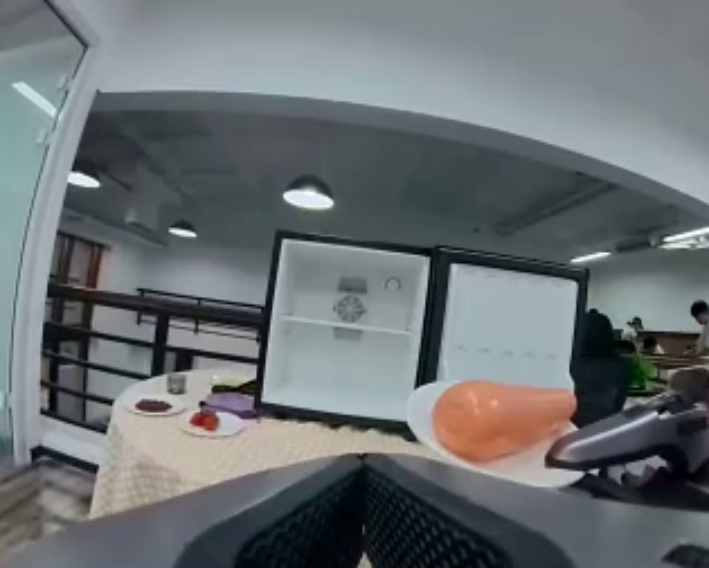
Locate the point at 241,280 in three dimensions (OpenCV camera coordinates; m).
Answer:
(-1.779, -0.056, 5.244)

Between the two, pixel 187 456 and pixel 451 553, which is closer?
pixel 451 553

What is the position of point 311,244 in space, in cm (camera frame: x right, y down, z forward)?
(-9.7, -8.9, 76.4)

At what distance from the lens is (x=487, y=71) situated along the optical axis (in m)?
1.576

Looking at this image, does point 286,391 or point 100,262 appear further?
point 100,262

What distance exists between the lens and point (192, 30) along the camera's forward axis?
1.567m

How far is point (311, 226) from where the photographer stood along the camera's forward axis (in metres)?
4.873

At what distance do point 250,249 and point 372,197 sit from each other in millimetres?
2121

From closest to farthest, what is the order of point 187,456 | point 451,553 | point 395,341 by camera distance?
point 451,553
point 187,456
point 395,341

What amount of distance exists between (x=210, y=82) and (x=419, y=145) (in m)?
2.281

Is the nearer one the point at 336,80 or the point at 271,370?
the point at 271,370

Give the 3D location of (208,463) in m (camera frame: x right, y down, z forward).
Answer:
(-0.248, 0.301, 0.511)

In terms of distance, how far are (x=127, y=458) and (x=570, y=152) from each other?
2.163 m

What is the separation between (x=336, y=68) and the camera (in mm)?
1553

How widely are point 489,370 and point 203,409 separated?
25.36 inches

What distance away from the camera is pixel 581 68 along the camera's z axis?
1.604 meters

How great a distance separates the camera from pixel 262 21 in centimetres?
157.1

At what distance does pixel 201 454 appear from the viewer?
53.5 cm

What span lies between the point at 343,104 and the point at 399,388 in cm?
134.2

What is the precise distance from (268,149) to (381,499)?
3.978m

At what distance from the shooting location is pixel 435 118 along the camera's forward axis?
5.097ft

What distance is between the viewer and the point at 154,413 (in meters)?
0.660

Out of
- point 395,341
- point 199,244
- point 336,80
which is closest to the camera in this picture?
point 395,341
